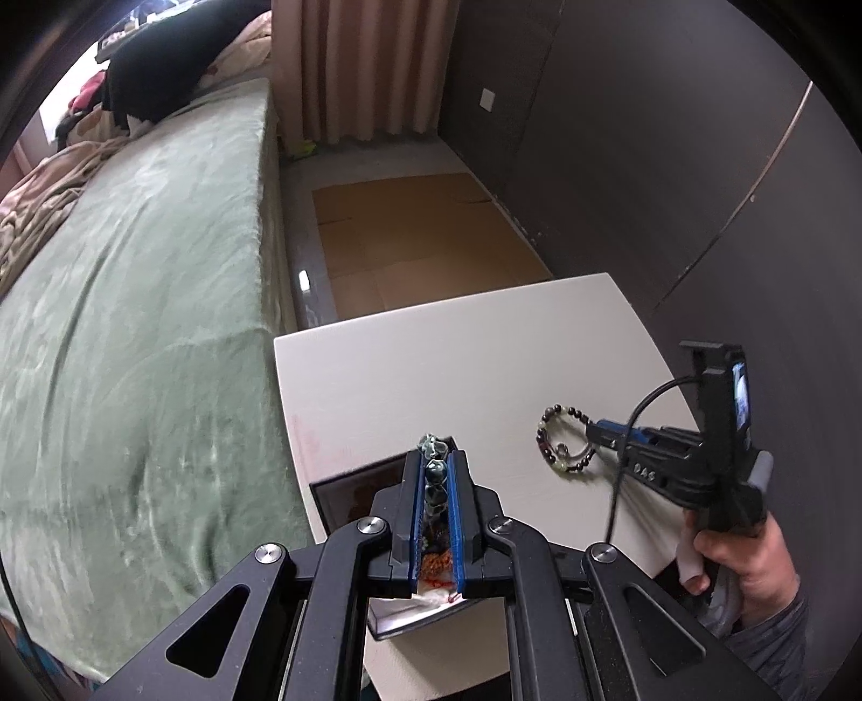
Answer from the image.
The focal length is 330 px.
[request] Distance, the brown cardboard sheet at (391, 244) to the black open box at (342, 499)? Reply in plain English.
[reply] Best guess: 938 mm.
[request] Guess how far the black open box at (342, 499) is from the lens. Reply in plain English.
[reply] Looks like 226 mm.
